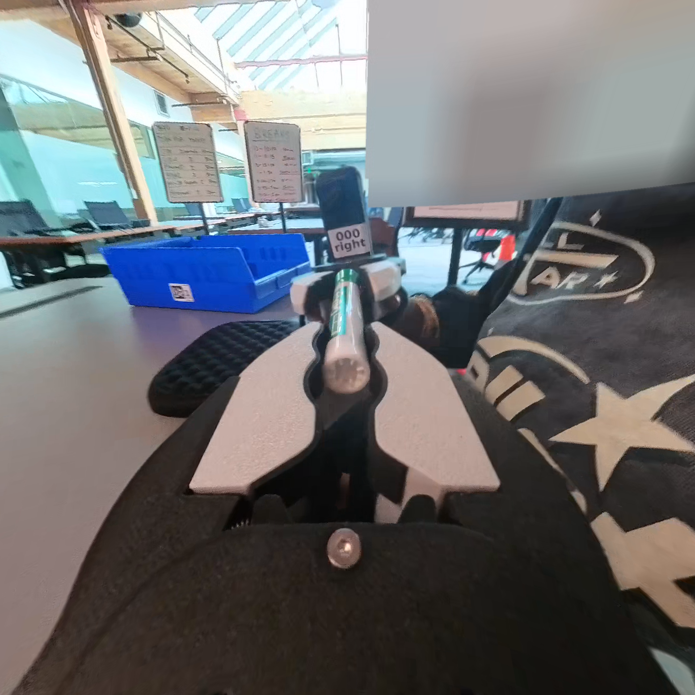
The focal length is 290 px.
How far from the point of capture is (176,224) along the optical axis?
10.317 ft

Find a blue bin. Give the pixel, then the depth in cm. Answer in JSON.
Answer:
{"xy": [210, 274], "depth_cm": 44.4}

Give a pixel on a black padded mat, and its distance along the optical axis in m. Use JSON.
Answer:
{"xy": [210, 365], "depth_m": 0.276}

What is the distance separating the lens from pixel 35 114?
3.953m

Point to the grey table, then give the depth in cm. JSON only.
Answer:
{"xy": [75, 395], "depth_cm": 27.3}

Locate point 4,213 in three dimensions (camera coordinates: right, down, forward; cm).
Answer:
(-265.4, -104.1, 225.6)

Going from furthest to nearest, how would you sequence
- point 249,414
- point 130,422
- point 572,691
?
point 130,422
point 249,414
point 572,691

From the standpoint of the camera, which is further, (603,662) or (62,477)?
(62,477)

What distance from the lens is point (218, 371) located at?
0.872 feet

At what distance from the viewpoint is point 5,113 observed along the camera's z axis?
3.734m

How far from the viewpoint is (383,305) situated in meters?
0.202

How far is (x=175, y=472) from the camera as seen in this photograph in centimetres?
6.6

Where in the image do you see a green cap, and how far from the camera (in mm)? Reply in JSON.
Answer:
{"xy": [348, 276], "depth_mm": 187}

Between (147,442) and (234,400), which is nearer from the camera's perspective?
(234,400)

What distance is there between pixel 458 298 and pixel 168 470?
1.291 feet

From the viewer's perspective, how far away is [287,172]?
1413 mm

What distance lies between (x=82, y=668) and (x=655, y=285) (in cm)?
23.3

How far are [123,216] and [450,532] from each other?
4773mm

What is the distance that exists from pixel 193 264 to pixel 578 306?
47.0 centimetres

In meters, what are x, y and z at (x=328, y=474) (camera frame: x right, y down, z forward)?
(-0.012, 0.081, 0.186)

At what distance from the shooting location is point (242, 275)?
427 millimetres
